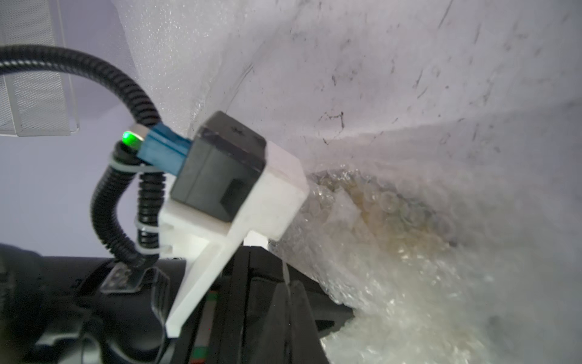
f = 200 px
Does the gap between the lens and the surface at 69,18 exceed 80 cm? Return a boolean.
false

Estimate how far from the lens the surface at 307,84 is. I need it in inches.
It's roughly 6.3 in from the lens.

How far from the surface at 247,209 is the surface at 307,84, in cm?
Roughly 12.0 cm.

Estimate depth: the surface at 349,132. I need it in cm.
Looks like 14.1 cm.

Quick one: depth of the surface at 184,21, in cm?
It's roughly 27.2 cm from the lens.

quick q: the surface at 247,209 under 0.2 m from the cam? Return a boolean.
true

